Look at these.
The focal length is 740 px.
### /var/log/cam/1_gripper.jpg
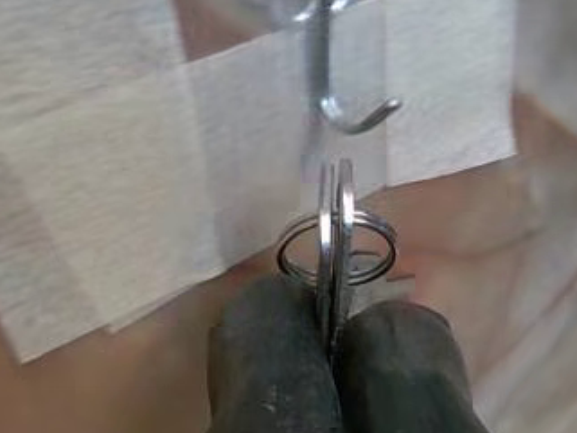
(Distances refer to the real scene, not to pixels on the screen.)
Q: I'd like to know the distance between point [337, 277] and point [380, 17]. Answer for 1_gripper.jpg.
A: Around 0.042 metres, point to point.
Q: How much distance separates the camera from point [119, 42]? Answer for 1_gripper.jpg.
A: The depth is 0.093 metres.
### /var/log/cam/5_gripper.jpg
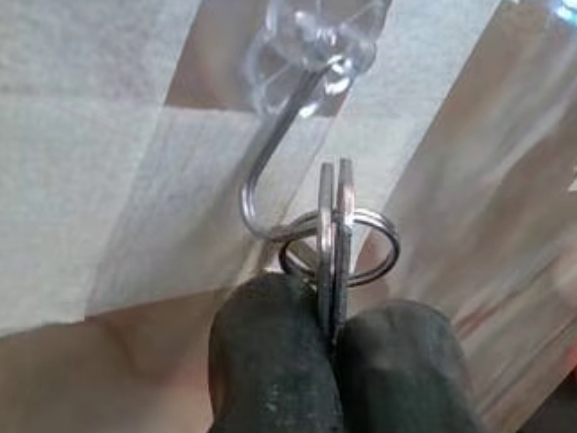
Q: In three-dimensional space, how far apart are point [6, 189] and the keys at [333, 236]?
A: The distance is about 0.045 metres.
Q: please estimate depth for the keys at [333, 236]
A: Somewhere near 0.104 metres.
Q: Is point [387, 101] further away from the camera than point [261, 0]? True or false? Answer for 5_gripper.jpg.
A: True.
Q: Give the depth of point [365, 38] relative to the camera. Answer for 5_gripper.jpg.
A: 0.109 metres or so.
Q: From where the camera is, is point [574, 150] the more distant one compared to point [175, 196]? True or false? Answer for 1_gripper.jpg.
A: True.
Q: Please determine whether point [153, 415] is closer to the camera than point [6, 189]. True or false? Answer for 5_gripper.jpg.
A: False.
